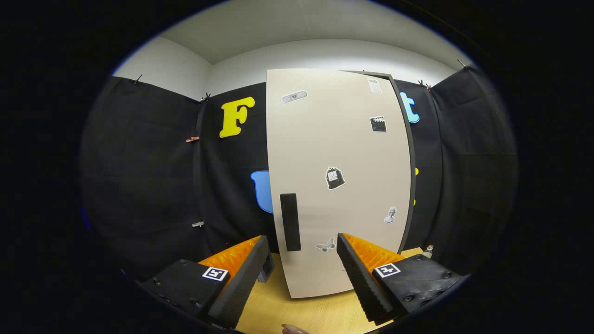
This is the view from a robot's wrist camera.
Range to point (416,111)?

Roughly 75.8 cm from the viewpoint.

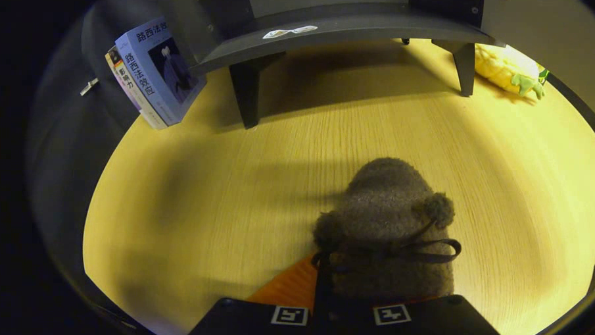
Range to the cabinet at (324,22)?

Roughly 18.7 cm from the viewpoint.

